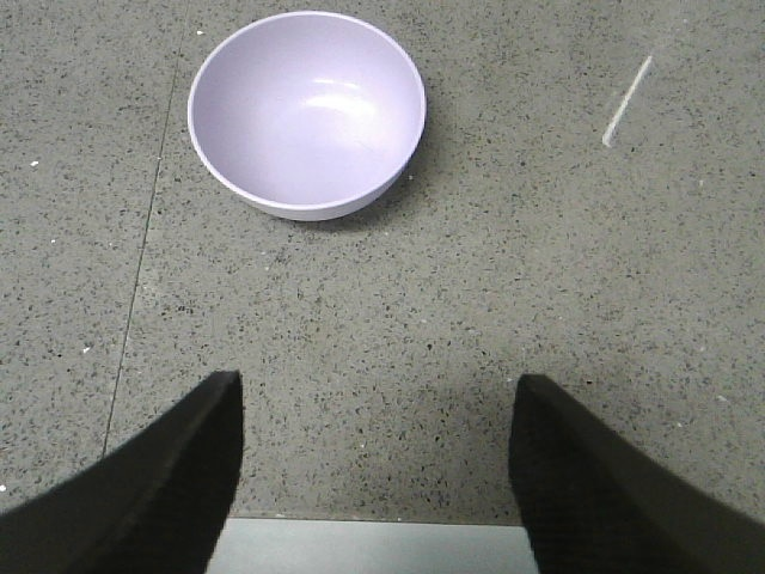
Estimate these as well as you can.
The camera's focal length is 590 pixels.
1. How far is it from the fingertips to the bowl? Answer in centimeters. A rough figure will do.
30 centimeters.
